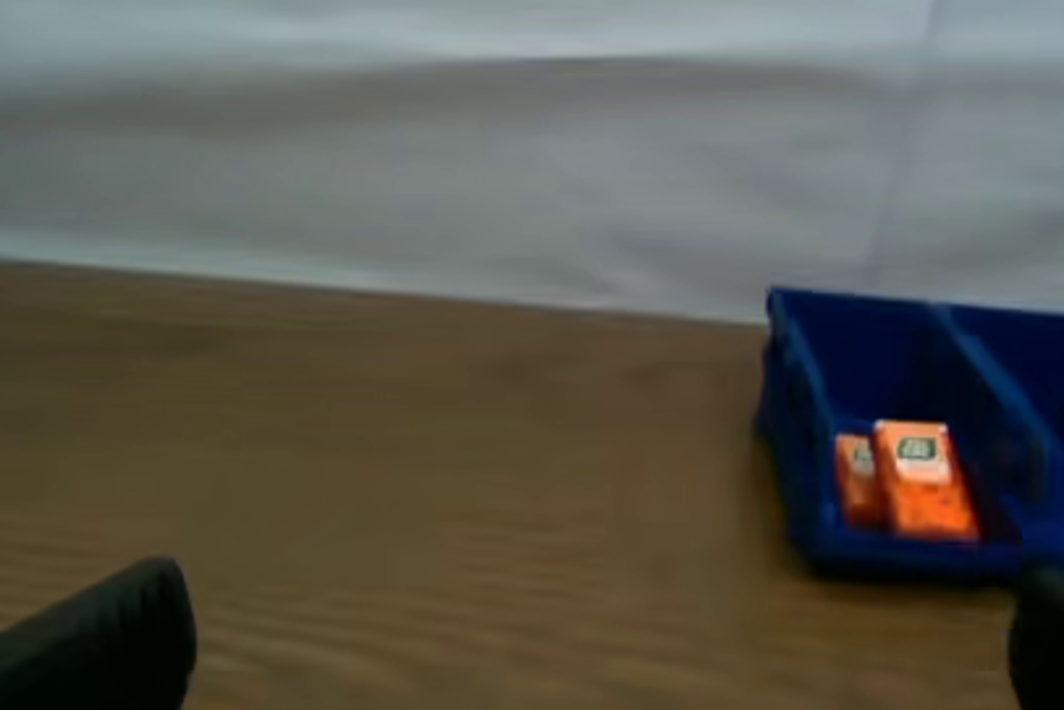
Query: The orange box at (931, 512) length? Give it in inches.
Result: 2.3 inches.
